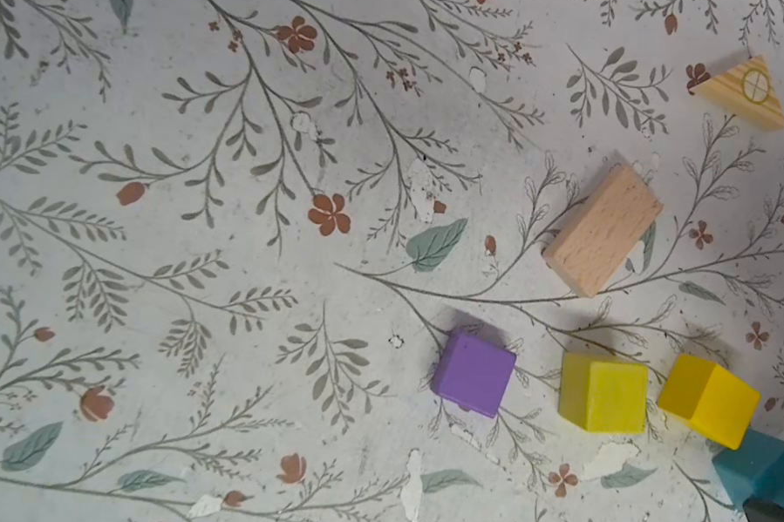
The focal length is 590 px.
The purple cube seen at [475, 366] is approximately 32 millimeters in width.
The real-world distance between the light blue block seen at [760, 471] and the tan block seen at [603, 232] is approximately 136 millimeters.
